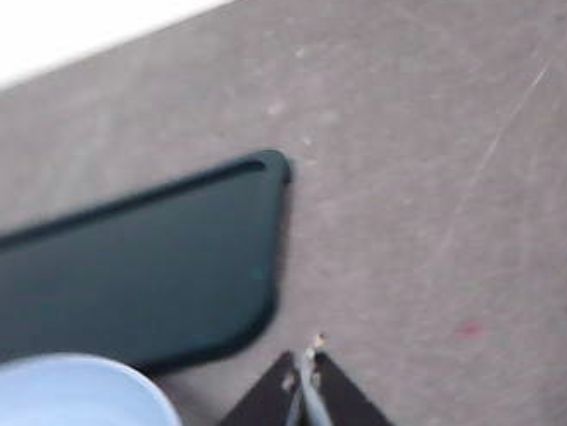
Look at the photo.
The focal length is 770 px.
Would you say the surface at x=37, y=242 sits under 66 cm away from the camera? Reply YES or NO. YES
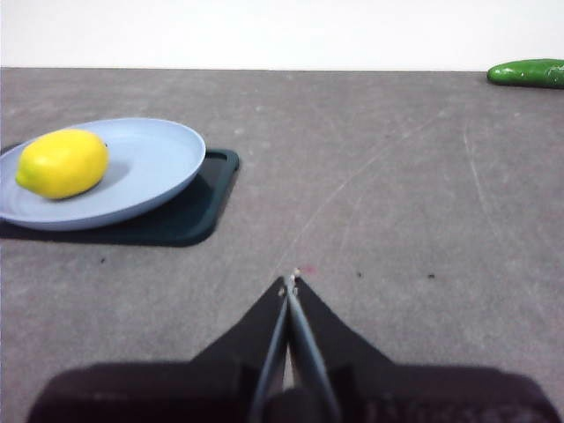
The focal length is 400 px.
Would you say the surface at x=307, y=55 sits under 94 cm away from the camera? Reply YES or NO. YES
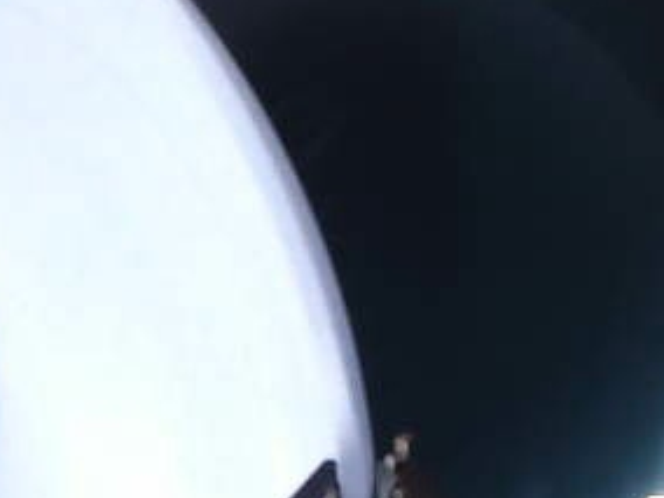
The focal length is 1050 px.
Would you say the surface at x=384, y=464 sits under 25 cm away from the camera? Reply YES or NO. YES
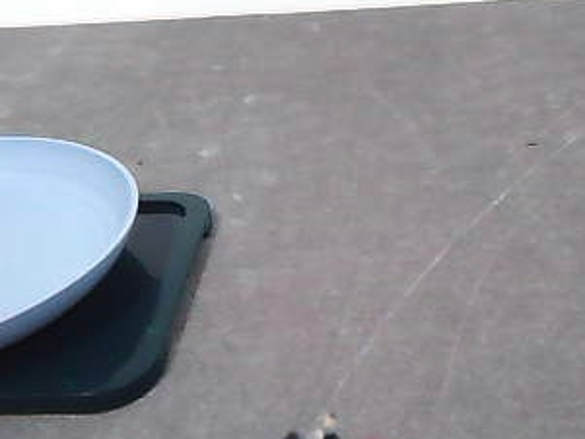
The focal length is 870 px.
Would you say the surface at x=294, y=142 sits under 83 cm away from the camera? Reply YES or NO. YES
